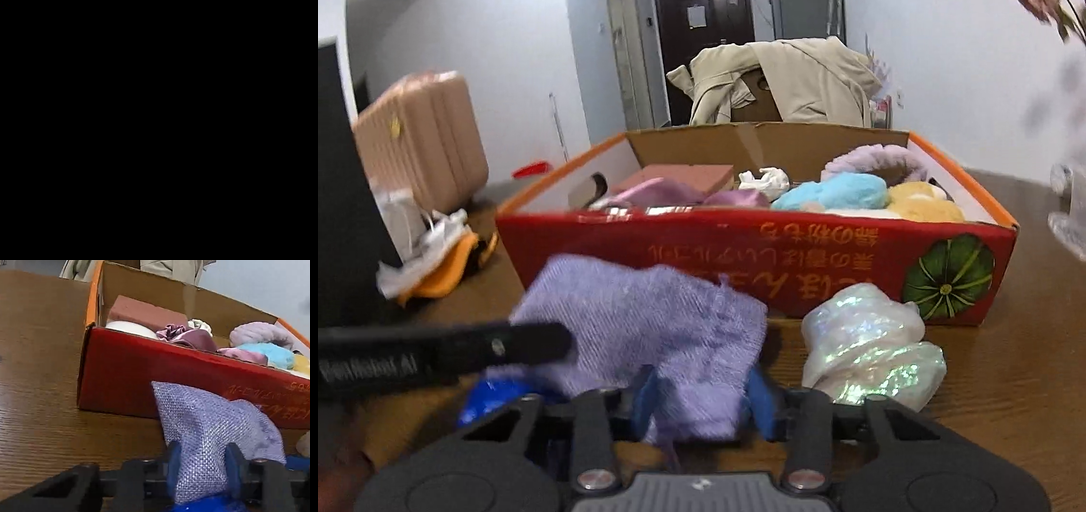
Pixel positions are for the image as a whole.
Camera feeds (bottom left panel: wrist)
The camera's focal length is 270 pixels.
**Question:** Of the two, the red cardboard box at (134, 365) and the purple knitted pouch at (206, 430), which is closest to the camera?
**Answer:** purple knitted pouch

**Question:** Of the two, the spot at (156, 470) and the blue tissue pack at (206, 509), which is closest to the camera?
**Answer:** spot at (156, 470)

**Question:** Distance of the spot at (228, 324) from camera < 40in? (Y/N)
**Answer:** Y

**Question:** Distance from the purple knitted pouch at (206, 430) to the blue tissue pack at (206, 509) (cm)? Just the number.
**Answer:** 4

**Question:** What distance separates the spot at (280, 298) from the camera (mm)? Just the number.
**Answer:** 1043

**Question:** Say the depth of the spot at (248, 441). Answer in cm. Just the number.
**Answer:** 16

